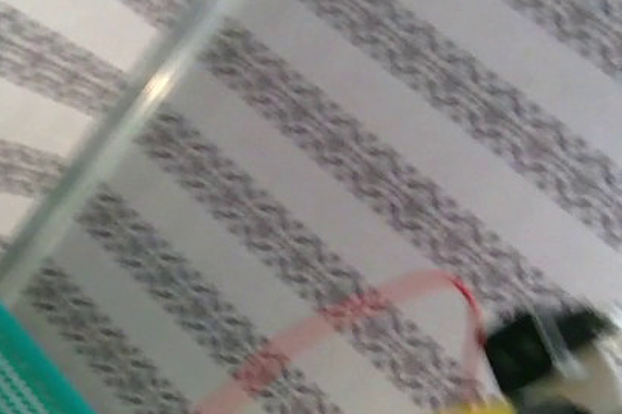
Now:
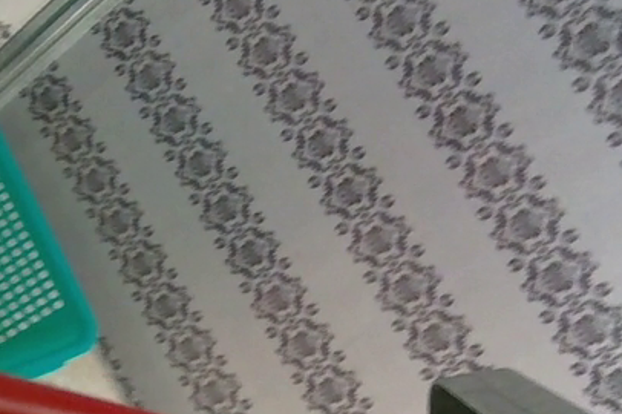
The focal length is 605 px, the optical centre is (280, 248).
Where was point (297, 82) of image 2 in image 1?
[263, 214]
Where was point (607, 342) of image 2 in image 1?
hidden
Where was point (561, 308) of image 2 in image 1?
hidden
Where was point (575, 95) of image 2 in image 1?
[496, 160]
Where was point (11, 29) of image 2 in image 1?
[9, 239]
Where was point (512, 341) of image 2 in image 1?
hidden
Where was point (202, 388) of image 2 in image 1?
out of view
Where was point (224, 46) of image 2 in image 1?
[194, 202]
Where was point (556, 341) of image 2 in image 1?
hidden
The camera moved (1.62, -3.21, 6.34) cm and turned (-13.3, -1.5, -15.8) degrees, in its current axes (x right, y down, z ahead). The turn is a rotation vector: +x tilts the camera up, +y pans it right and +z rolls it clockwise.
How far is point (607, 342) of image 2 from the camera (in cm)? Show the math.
In image 1: hidden, so can't triangulate
Depth ≈ 58.0 cm
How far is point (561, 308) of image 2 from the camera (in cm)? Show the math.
In image 1: hidden, so can't triangulate
Depth ≈ 59.0 cm
